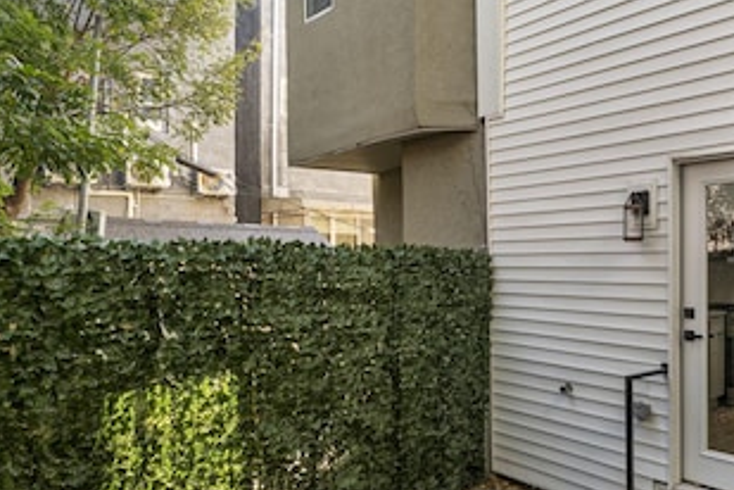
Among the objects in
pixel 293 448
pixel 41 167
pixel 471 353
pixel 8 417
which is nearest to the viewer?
pixel 8 417

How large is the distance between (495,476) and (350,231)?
12274 millimetres

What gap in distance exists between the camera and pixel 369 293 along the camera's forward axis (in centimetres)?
453

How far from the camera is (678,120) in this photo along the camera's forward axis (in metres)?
3.73

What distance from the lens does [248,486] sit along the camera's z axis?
3.97m

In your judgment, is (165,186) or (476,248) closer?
(476,248)

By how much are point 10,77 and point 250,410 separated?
400 cm

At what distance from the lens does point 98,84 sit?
958cm

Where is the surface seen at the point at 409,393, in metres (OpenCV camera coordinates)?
(0.36, 1.12, 4.69)

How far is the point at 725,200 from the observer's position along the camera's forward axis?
3535 millimetres

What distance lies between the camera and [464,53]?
18.2 ft

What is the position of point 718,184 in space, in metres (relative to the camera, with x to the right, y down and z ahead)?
(2.20, -0.38, 3.57)

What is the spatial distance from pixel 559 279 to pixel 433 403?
1372mm

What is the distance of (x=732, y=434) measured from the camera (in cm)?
343

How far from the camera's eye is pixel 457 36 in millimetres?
5534

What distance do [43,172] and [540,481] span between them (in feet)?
18.6

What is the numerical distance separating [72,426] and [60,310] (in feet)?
1.95

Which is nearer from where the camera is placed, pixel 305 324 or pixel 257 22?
pixel 305 324

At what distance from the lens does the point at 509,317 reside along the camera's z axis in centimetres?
512

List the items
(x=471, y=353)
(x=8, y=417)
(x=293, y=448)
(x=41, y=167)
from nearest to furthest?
1. (x=8, y=417)
2. (x=293, y=448)
3. (x=471, y=353)
4. (x=41, y=167)

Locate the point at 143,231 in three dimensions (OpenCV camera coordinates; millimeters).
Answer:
(-3388, -169, 10960)

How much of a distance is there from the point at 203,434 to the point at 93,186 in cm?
1126
